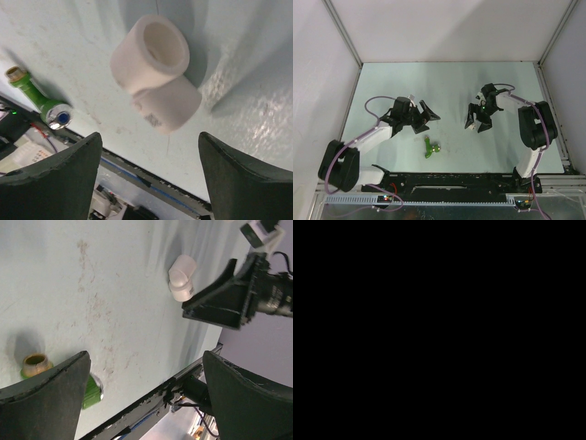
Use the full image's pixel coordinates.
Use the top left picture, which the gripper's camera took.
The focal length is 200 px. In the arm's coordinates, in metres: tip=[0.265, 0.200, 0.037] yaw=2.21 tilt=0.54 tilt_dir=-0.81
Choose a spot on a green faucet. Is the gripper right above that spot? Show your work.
Green faucet: at (37, 98)
Spot straight below the gripper: (168, 105)
Error right in the image: about -0.200 m
Error up in the image: about -0.089 m (as if seen from straight overhead; perspective puts the point's pixel above the landing spot)
Image right, in the arm's axes = (cos(yaw), sin(yaw)) = (cos(2.21), sin(2.21)) = (-0.597, 0.803)
Image up, in the arm's axes = (-sin(yaw), cos(yaw)) = (-0.803, -0.597)
Move = error right * image right + error up * image up = -0.200 * (-0.597, 0.803) + (-0.089) * (-0.803, -0.597) = (0.191, -0.107) m
New position = tip + move = (0.265, 0.200) + (0.191, -0.107) = (0.456, 0.093) m
Length of the move = sqrt(0.191^2 + (-0.107)^2) = 0.219 m
Lined up (within 0.02 m)? 0.219 >= 0.02, so no
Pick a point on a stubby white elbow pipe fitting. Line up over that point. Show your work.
Stubby white elbow pipe fitting: at (156, 69)
Spot straight below the gripper: (168, 105)
Error right in the image: about 0.006 m (as if seen from straight overhead; perspective puts the point's pixel left of the landing spot)
Error up in the image: about 0.068 m
Image right, in the arm's axes = (cos(yaw), sin(yaw)) = (cos(2.21), sin(2.21)) = (-0.597, 0.803)
Image up, in the arm's axes = (-sin(yaw), cos(yaw)) = (-0.803, -0.597)
Move = error right * image right + error up * image up = 0.006 * (-0.597, 0.803) + 0.068 * (-0.803, -0.597) = (-0.058, -0.036) m
New position = tip + move = (0.265, 0.200) + (-0.058, -0.036) = (0.207, 0.164) m
Length of the move = sqrt((-0.058)^2 + (-0.036)^2) = 0.068 m
Lined up before moving (within 0.02 m)? 0.068 >= 0.02, so no
